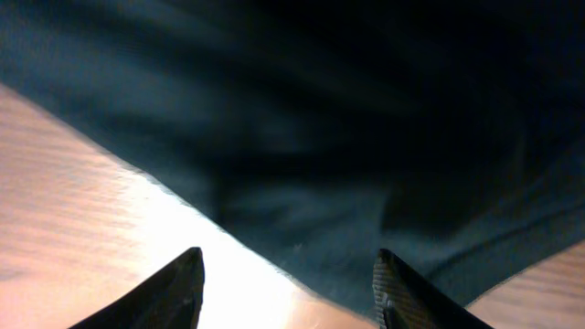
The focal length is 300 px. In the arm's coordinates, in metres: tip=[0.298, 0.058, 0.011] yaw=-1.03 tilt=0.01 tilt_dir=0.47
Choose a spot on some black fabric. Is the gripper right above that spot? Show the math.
Black fabric: pixel (358, 128)
Going straight down, the gripper lands at: (289, 219)
Offset right in the image ≈ 0.025 m
Offset up in the image ≈ 0.038 m
Image right, in the arm's axes = (cos(yaw), sin(yaw)) = (cos(-1.03), sin(-1.03)) = (0.515, -0.857)
Image up, in the arm's axes = (-sin(yaw), cos(yaw)) = (0.857, 0.515)
Move = offset right · image right + offset up · image up = 0.025 · (0.515, -0.857) + 0.038 · (0.857, 0.515) = (0.045, -0.002) m
Target = tip + move = (0.298, 0.058) + (0.045, -0.002) = (0.343, 0.056) m
Length of the move = √(0.045² + (-0.002)²) = 0.045 m
Lined up (within 0.02 m)? 0.045 ≥ 0.02, so no
